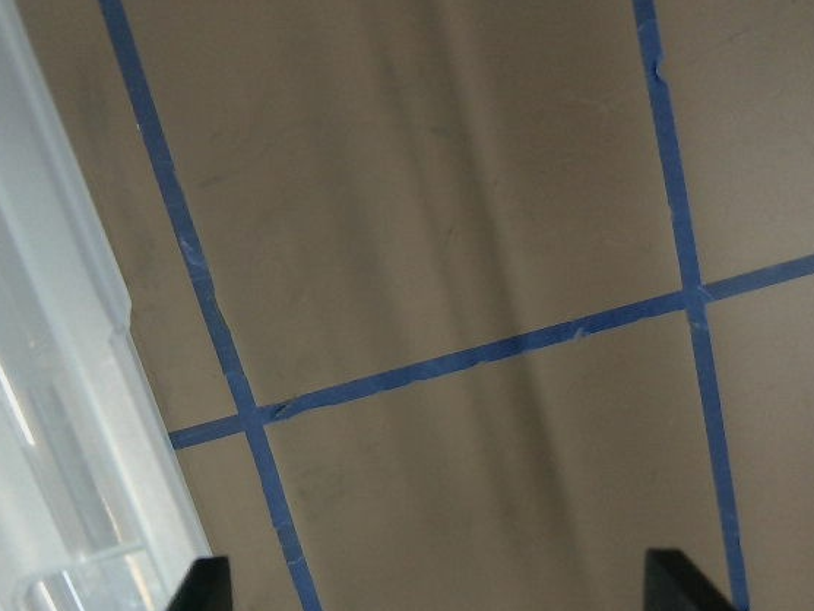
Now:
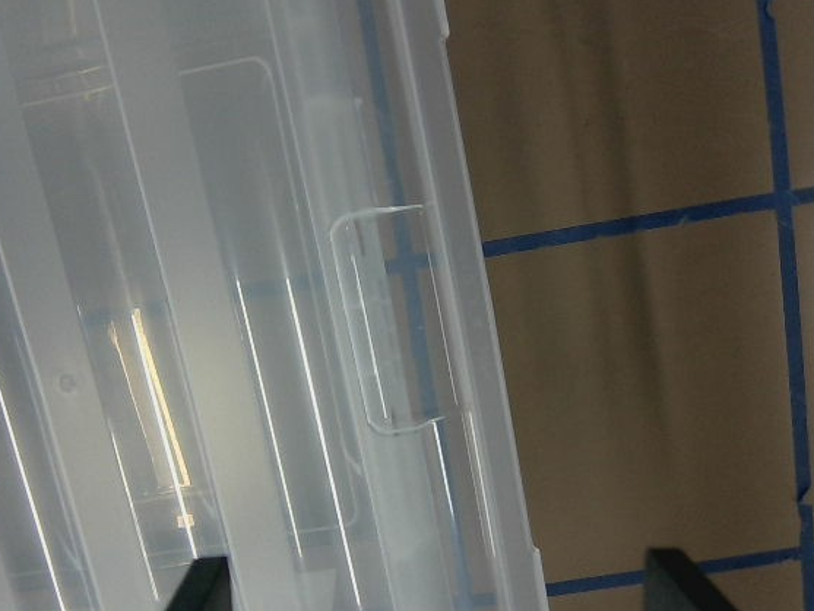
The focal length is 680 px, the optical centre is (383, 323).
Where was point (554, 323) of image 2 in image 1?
[438, 468]
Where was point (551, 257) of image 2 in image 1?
[425, 393]
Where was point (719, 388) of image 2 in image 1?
[639, 517]
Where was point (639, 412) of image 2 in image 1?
[549, 556]
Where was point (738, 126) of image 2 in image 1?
[634, 216]
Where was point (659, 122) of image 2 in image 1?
[538, 220]
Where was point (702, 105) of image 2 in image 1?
[588, 196]
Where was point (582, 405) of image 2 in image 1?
[482, 556]
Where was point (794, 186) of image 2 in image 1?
[705, 280]
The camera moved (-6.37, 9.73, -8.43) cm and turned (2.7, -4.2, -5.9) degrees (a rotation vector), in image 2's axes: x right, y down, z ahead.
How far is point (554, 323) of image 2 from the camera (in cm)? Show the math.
In image 1: (438, 468)
Lens distortion: small
Corrected for the turn = (438, 468) rotated by (-2.7, 4.2, 5.9) degrees = (472, 511)
Shift in y = 511 - 323 = 188 px
Pixels from centre = 511 - 323 = 188 px
Depth = (focal length * move down - pixels from centre * move ahead) / shift = (680 * 9.73 - 188 * (-8.43)) / 188 = (6616.4 - (-1584.84)) / 188 = 8201.24 / 188 = 43.6 cm
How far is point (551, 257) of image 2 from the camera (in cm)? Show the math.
In image 1: (425, 393)
Lens distortion: small
Corrected for the turn = (425, 393) rotated by (-2.7, 4.2, 5.9) degrees = (466, 433)
Shift in y = 433 - 257 = 176 px
Pixels from centre = 433 - 323 = 110 px
Depth = (focal length * move down - pixels from centre * move ahead) / shift = (680 * 9.73 - 110 * (-8.43)) / 176 = (6616.4 - (-927.3)) / 176 = 7543.7 / 176 = 42.9 cm
